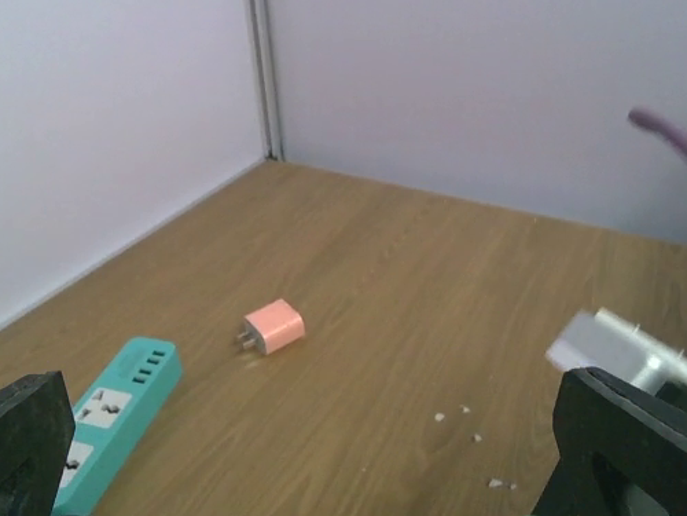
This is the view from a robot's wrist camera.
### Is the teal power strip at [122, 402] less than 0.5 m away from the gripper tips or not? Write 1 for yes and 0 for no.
1

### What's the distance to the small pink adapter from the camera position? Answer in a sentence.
That's 0.493 m.

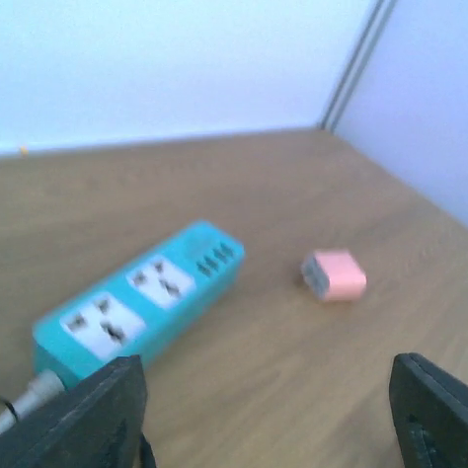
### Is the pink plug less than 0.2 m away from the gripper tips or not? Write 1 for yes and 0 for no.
0

